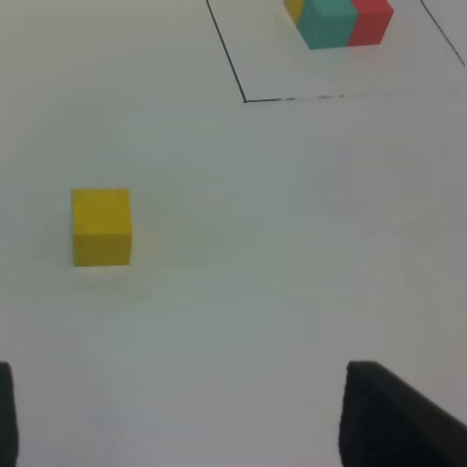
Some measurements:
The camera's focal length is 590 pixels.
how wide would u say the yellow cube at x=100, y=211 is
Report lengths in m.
About 0.039 m.
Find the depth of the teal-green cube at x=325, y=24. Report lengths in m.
Its depth is about 0.576 m.
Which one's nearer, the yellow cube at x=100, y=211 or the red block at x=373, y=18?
The yellow cube, by the look of it.
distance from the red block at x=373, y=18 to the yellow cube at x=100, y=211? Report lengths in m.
Estimated: 0.361 m.
